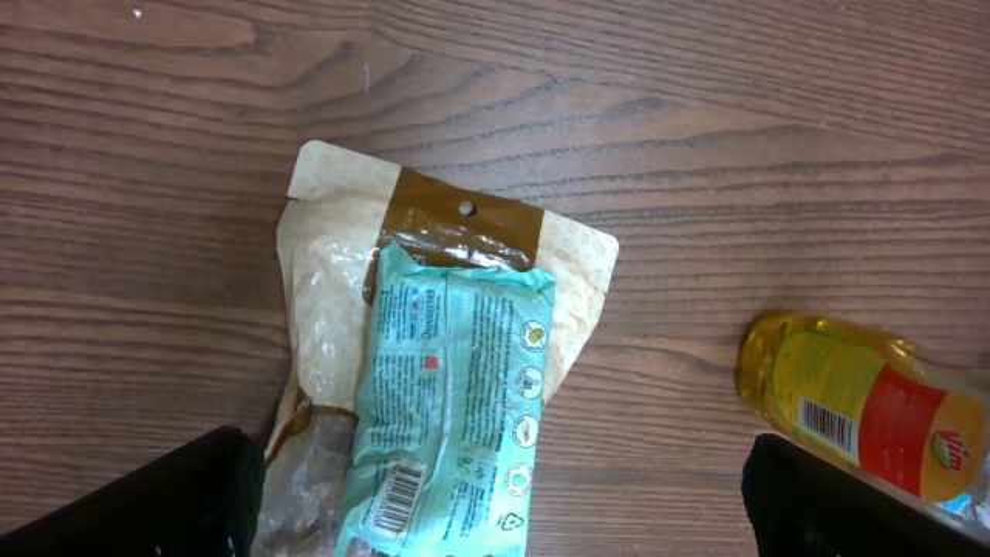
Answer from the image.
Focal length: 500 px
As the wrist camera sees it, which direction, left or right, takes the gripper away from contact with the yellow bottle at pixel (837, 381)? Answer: Left.
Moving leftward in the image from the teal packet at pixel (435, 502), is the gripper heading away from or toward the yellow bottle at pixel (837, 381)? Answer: Away from.
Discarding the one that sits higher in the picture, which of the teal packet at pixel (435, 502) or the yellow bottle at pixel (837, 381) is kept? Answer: The teal packet.
